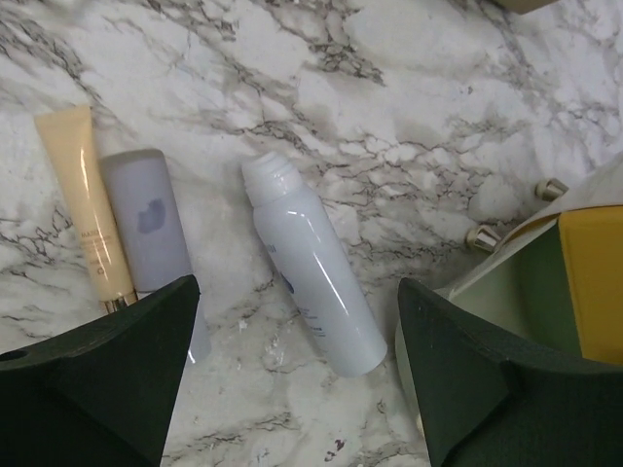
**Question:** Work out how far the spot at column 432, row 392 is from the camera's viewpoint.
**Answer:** roughly 107 mm

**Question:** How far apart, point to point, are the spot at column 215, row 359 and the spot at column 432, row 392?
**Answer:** roughly 171 mm

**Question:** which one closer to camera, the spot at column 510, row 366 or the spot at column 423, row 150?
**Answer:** the spot at column 510, row 366

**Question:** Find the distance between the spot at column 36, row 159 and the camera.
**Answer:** roughly 190 mm

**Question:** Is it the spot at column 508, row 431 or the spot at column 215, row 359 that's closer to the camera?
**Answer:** the spot at column 508, row 431

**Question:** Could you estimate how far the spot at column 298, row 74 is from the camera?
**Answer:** roughly 261 mm

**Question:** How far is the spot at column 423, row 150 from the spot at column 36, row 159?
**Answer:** roughly 272 mm

